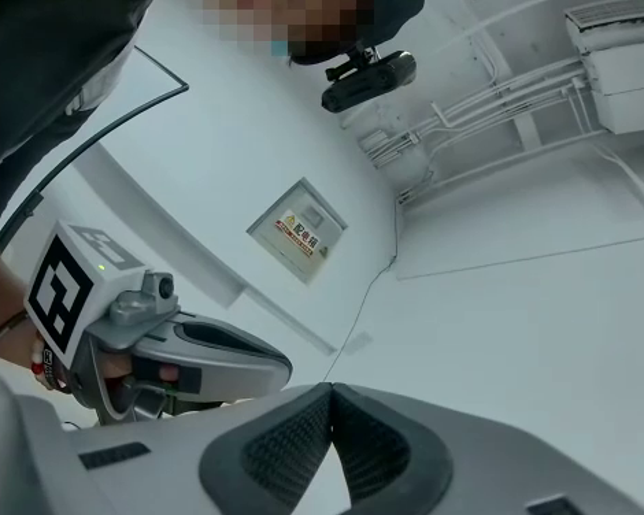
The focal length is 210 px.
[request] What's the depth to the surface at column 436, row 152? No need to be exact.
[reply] Approximately 158 cm.
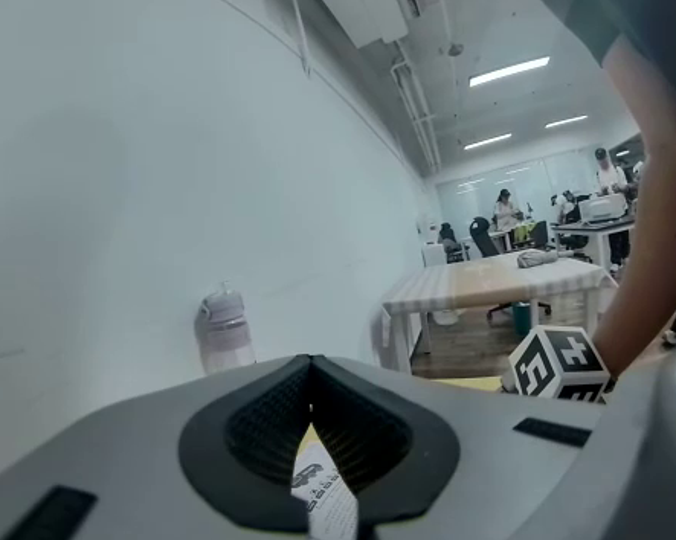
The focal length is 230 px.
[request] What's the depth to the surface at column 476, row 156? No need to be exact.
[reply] Approximately 484 cm.
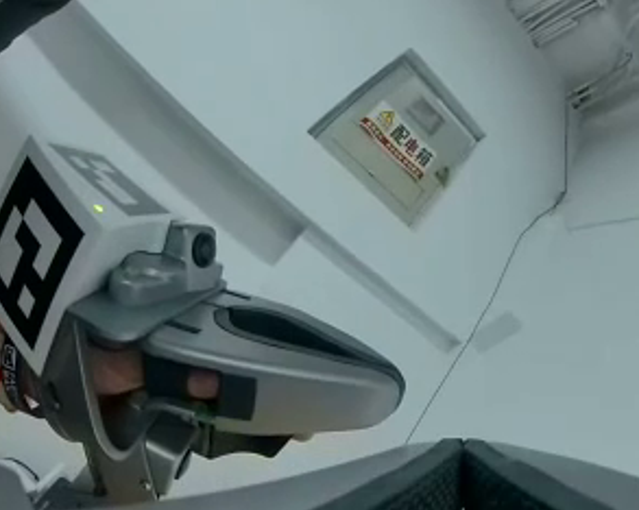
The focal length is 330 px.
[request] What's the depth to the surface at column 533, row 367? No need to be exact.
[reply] Approximately 85 cm.
